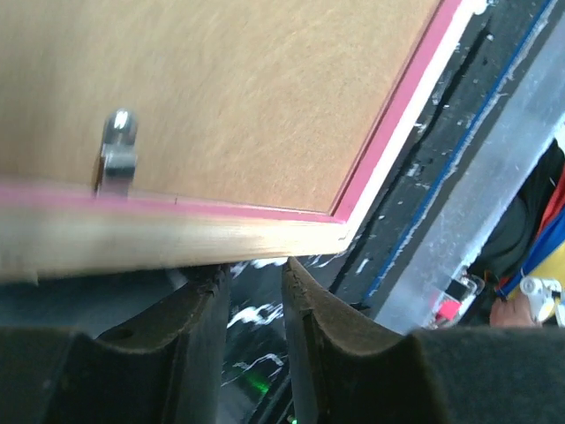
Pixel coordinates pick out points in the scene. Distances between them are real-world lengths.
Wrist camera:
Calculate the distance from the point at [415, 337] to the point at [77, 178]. approximately 76 millimetres
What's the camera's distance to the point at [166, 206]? approximately 99 millimetres
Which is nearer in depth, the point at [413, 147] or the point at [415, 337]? the point at [415, 337]
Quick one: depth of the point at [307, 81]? approximately 124 millimetres
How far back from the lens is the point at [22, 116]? approximately 67 millimetres
